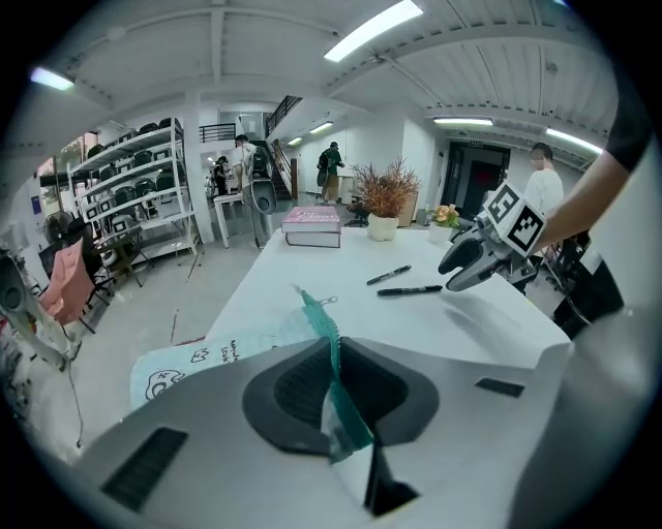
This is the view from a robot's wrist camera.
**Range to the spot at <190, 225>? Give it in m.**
2.00 meters, roughly.

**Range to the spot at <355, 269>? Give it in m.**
0.36 meters, roughly.

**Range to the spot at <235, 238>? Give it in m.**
2.49 meters, roughly.

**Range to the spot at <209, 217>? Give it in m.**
2.19 meters, roughly.

